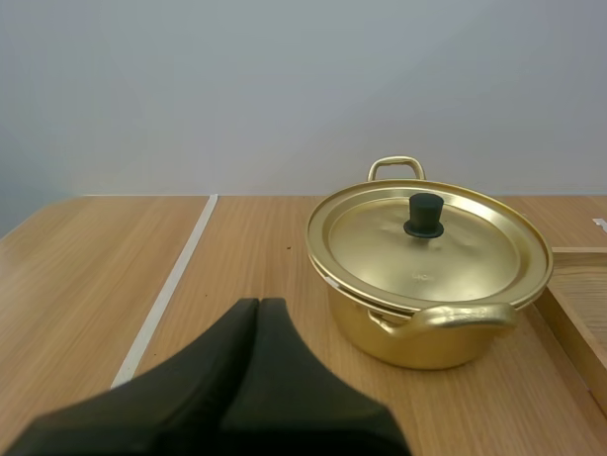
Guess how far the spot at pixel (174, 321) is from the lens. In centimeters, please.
31.2 cm
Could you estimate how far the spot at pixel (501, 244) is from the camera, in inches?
10.7 in
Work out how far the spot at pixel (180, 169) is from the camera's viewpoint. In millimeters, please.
485 mm
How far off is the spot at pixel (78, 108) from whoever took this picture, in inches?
17.6 in
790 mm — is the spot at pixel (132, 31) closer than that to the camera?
yes
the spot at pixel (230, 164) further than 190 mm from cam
yes
